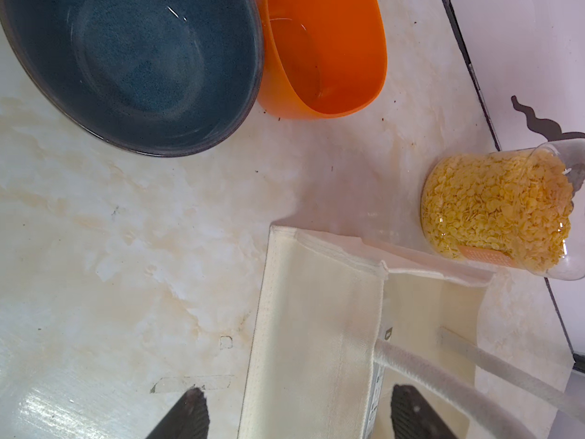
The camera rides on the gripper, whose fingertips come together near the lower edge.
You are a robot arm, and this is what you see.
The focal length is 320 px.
> Based on this wrist cam shot, is the blue bowl located at (x=128, y=52) left of where the TCP is now? Answer in JSON.
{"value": true}
> how far do I still have to push forward to be even with the blue bowl located at (x=128, y=52)
In cm, please. Answer in JSON.
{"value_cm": 19.5}
> How big a vertical shift, in the end effector's frame, aims the gripper at the blue bowl located at (x=128, y=52) in cm? Answer in JSON. Use signs: + is up.
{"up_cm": 9.3}
